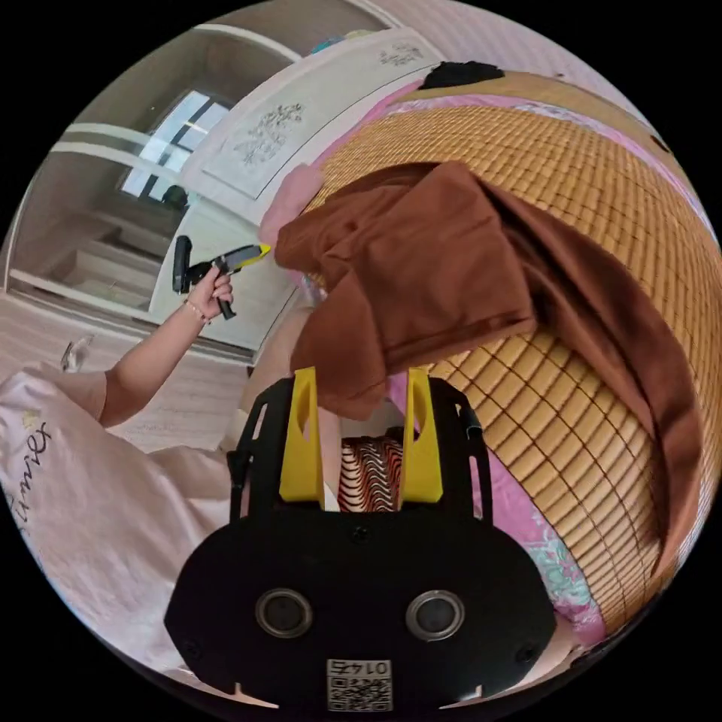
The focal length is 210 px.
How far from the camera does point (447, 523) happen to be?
0.147 ft

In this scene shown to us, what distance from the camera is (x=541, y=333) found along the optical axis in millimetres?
183

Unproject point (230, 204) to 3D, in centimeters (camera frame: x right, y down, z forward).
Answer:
(-63.8, -78.5, 70.8)

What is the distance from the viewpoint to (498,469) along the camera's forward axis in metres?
0.192

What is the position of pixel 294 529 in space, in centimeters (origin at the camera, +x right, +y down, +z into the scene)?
(-1.8, 4.2, 4.4)

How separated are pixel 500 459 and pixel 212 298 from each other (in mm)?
538

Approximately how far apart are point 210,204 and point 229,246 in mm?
272

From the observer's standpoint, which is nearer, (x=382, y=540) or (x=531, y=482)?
(x=382, y=540)

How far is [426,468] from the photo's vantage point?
6.6 cm

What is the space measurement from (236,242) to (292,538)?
4.447 feet

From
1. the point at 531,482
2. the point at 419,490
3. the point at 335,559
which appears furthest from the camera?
the point at 531,482

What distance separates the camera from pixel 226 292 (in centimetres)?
35.5

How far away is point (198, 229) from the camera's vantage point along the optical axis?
760 millimetres

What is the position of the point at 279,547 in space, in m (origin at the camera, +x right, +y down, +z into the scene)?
(-0.021, 0.045, 0.040)

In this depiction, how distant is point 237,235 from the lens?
904mm

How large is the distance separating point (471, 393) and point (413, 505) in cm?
18.3

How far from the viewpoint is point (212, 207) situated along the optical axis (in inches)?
28.16

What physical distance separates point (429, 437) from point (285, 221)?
2.526ft

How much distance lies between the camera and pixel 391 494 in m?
0.324

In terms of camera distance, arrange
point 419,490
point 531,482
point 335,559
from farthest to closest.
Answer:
1. point 531,482
2. point 419,490
3. point 335,559

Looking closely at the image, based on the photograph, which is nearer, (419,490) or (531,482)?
(419,490)

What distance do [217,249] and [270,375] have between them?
110.0 cm

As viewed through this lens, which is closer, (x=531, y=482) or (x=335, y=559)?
(x=335, y=559)
